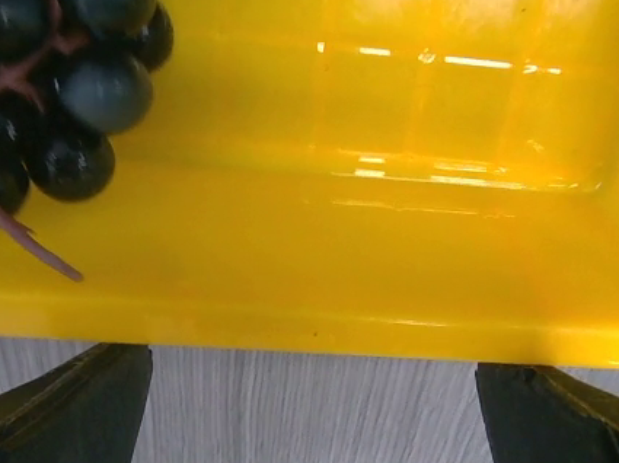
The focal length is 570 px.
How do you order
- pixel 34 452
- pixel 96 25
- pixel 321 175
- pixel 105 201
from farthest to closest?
pixel 321 175, pixel 105 201, pixel 96 25, pixel 34 452

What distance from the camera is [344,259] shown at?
0.124 metres

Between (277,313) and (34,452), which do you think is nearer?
(34,452)

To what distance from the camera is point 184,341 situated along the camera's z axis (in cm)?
11.1

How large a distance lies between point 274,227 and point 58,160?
47mm

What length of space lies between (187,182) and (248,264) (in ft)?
0.119

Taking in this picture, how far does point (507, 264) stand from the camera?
0.425ft

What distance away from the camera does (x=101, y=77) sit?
11.0 cm

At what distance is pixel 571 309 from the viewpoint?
0.385 ft

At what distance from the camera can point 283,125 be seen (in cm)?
15.1

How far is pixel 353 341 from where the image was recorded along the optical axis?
112 millimetres

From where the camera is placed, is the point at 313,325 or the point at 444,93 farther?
the point at 444,93

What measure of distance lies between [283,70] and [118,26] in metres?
0.046

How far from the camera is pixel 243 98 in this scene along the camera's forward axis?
0.147m

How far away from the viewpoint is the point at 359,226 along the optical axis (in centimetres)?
13.7

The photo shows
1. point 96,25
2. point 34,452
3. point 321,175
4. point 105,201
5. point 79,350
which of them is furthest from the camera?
point 79,350

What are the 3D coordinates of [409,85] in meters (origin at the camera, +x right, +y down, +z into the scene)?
(0.025, -0.037, 0.147)

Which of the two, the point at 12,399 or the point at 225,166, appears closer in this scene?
the point at 12,399

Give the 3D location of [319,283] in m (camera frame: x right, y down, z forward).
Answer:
(0.002, 0.011, 0.117)

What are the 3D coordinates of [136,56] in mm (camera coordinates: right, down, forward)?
(-35, -35, 119)

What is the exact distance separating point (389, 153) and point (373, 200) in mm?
16

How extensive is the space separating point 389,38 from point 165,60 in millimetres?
53
